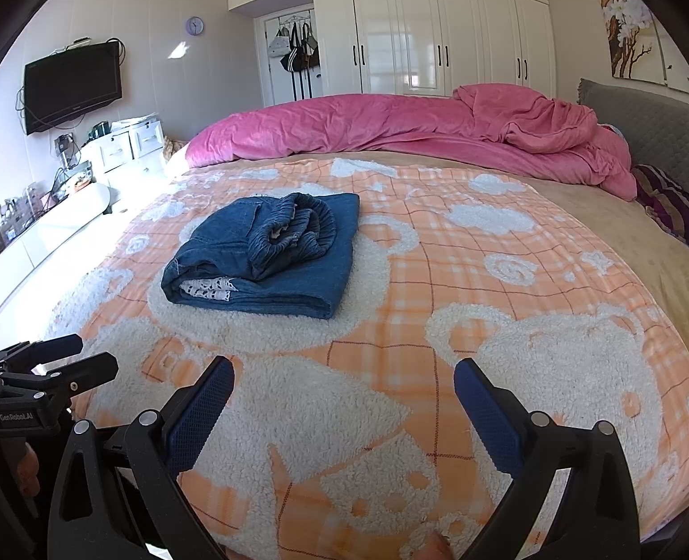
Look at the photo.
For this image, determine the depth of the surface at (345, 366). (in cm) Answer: 18.4 cm
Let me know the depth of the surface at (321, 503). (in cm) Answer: 11.1 cm
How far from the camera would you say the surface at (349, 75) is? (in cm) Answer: 209.9 cm
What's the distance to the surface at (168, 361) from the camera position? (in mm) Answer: 192 mm
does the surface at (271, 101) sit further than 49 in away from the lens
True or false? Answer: true
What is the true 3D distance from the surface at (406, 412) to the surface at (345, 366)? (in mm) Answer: 55 mm
